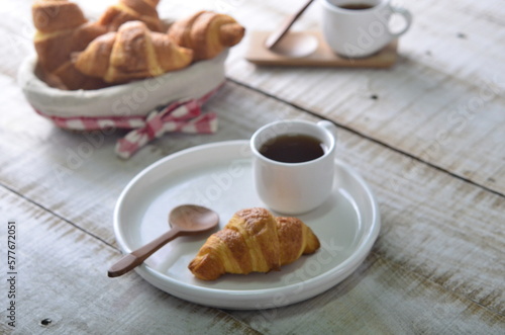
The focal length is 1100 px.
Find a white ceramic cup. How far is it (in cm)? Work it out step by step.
Pixel: (294, 175)
Edge pixels: (281, 213), (308, 121)
Size in the image = √((308 − 281)² + (213 − 121)²) = 96 px
Physical size ≈ 8.4 cm
Distance = focal length × physical size ÷ size in the image = 1100 × 8.4 ÷ 96 = 96.2 cm
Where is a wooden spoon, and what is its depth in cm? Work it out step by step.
Pixel: (179, 228)
Edge pixels: (108, 274), (211, 210)
Size in the image = √((211 − 108)² + (274 − 210)²) = 121 px
Physical size ≈ 10.7 cm
Distance = focal length × physical size ÷ size in the image = 1100 × 10.7 ÷ 121 = 97.3 cm
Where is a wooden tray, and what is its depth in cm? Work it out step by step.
Pixel: (310, 52)
Edge pixels: (247, 48), (395, 60)
Size in the image = √((395 − 247)² + (60 − 48)²) = 148 px
Physical size ≈ 16.5 cm
Distance = focal length × physical size ÷ size in the image = 1100 × 16.5 ÷ 148 = 122.6 cm
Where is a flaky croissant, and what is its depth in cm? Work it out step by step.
Pixel: (254, 245)
Edge pixels: (189, 264), (311, 230)
Size in the image = √((311 − 189)² + (264 − 230)²) = 127 px
Physical size ≈ 10.5 cm
Distance = focal length × physical size ÷ size in the image = 1100 × 10.5 ÷ 127 = 90.9 cm
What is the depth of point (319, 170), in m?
0.962
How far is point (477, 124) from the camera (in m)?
1.113
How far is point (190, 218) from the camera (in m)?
0.974
